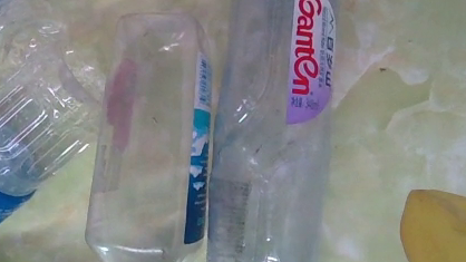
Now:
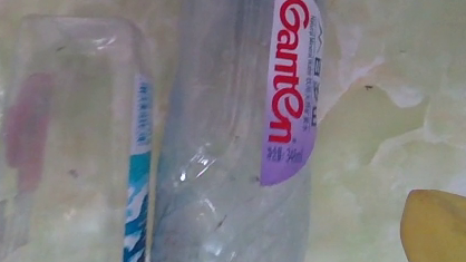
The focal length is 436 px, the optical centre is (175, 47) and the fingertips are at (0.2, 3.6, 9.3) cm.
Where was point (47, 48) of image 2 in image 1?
[136, 36]
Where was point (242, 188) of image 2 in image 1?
[273, 126]
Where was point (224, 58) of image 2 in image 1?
[260, 38]
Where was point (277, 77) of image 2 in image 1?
[298, 49]
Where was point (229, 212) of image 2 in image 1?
[263, 142]
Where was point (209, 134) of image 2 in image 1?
[249, 90]
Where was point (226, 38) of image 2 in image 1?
[262, 24]
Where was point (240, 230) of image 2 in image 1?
[272, 155]
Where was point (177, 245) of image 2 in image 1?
[228, 167]
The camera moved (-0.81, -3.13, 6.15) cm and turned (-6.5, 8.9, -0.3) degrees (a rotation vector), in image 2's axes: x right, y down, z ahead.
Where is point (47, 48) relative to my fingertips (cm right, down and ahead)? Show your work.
Match in image 1: (136, 36)
Lens distortion: small
Corrected for the turn = (136, 36) rotated by (6.5, -8.9, 0.3) degrees = (66, -15)
Shift in y = -15 - 48 = -63 px
Pixels from centre = -15 - 47 = -62 px
Depth = (focal length * move down - pixels from centre * move ahead) / shift = (436 * (-3.13) - (-62) * 6.15) / (-63) = (-1364.68 - (-381.3)) / (-63) = -983.38 / (-63) = 15.6 cm
Right of the camera = (x - centre x) * depth / focal length = (47 - 175) * 15.6 / 436 = -4.6 cm
Down from the camera = (y - centre y) * depth / focal length = (48 - 47) * 15.6 / 436 = 0.0 cm
Offset = (right, down, depth) - fingertips = (-4.6, 0.0, 15.6) - (0.2, 3.6, 9.3) = (-4.8, -3.6, 6.3) cm
Is that point where the fingertips would close? no
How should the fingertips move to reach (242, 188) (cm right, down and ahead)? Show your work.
Match in image 1: (273, 126)
Lens distortion: small
Corrected for the turn = (273, 126) rotated by (6.5, -8.9, 0.3) degrees = (203, 75)
Shift in y = 75 - 188 = -113 px
Pixels from centre = 75 - 47 = 28 px
Depth = (focal length * move down - pixels from centre * move ahead) / shift = (436 * (-3.13) - 28 * 6.15) / (-113) = (-1364.68 - 172.2) / (-113) = -1536.88 / (-113) = 13.6 cm
Right of the camera = (x - centre x) * depth / focal length = (242 - 175) * 13.6 / 436 = 2.1 cm
Down from the camera = (y - centre y) * depth / focal length = (188 - 47) * 13.6 / 436 = 4.4 cm
Offset = (right, down, depth) - fingertips = (2.1, 4.4, 13.6) - (0.2, 3.6, 9.3) = (1.9, 0.8, 4.3) cm
Is that point where the fingertips would close? no
